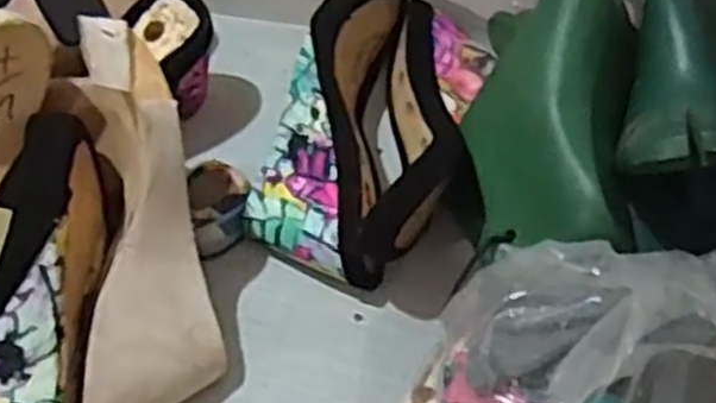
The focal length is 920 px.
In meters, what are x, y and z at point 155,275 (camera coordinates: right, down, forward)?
(-0.114, 0.041, 0.524)

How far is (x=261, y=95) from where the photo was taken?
0.683 meters

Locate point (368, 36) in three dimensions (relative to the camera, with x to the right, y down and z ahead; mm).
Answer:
(7, -119, 664)

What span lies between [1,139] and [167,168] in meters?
0.117

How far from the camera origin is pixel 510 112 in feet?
1.781

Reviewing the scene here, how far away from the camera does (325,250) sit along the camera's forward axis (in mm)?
570

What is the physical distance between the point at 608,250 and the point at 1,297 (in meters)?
0.318

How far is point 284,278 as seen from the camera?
1.959ft

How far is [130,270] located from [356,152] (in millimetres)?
163

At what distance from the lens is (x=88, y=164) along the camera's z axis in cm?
55.7

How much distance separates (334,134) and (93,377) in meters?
0.209

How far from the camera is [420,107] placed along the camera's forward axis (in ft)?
2.058

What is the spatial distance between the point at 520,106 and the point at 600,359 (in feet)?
0.592

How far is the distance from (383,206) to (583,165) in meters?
0.118

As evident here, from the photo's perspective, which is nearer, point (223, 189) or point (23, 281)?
point (23, 281)

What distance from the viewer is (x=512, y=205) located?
0.532 metres

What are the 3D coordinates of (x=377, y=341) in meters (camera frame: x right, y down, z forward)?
(0.012, 0.087, 0.572)

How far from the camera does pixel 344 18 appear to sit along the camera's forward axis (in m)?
0.635

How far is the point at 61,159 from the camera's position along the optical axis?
522mm

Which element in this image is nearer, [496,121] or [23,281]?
[23,281]
